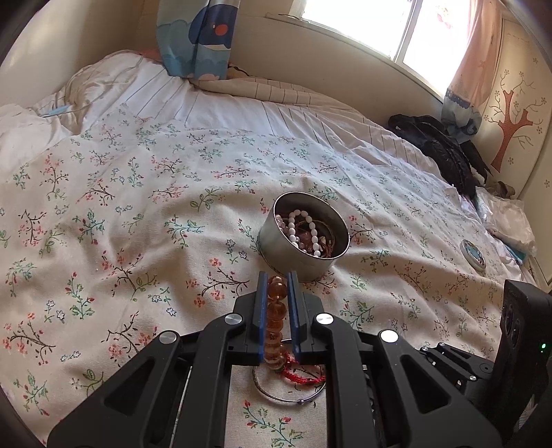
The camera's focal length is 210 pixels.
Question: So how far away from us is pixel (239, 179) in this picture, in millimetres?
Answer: 305 mm

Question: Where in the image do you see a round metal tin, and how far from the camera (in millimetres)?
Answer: (304, 238), 256 mm

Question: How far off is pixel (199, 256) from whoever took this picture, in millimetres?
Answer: 193 mm

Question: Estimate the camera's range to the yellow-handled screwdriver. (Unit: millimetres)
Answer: no yellow-handled screwdriver in view

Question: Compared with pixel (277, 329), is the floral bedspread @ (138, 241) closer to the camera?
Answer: no

